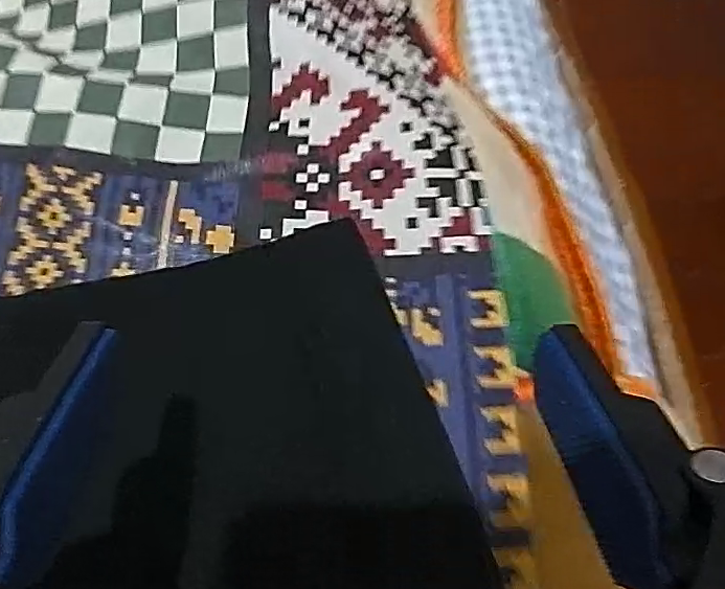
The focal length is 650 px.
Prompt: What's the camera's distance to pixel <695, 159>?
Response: 967 millimeters.

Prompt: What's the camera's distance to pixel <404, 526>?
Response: 148 millimeters.

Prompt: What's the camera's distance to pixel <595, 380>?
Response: 98 millimeters.

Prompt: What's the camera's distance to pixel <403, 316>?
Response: 188 millimeters.

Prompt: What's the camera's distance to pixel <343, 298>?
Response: 185 millimeters.

